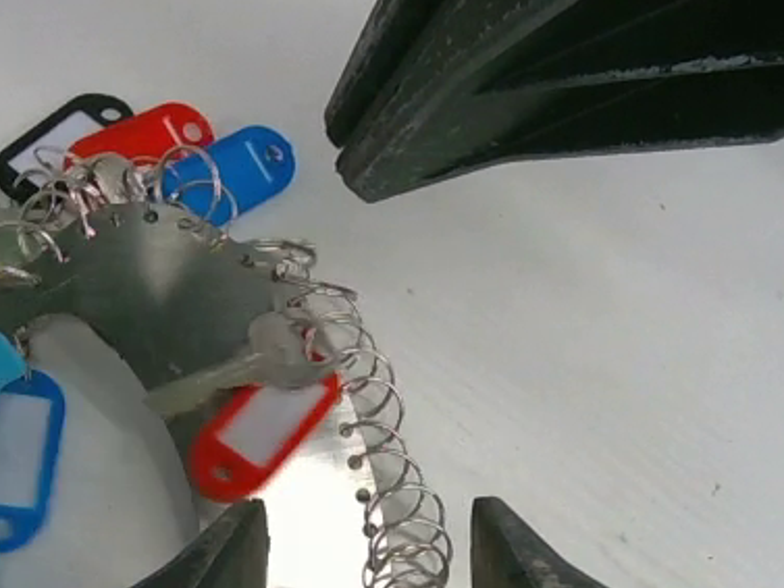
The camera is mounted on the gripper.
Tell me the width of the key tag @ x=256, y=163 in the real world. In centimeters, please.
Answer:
2.2 centimeters
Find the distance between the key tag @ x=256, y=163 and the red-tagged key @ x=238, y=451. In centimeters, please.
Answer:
9.5 centimeters
